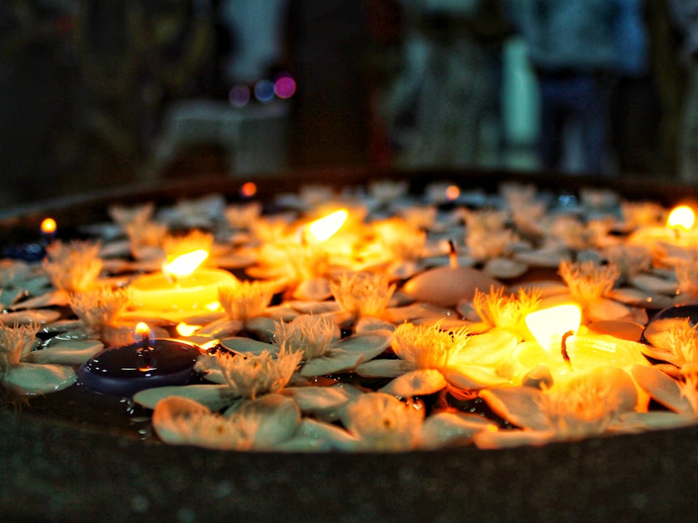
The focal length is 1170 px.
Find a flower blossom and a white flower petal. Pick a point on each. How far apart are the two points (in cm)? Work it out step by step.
Flower blossom: at (440, 360), depth ≈ 46.3 cm
White flower petal: at (189, 393), depth ≈ 43.9 cm
Gap across the image ≈ 9.6 cm
Depth gap = 46.3 − 43.9 = 2.4 cm
Distance = √(gap across the image² + depth gap²) = √(9.6² + 2.4²) = 9.9 cm
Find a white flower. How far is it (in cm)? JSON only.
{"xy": [564, 406], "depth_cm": 40.2}
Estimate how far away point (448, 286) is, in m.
0.554
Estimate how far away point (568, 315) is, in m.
0.474
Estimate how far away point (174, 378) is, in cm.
45.0
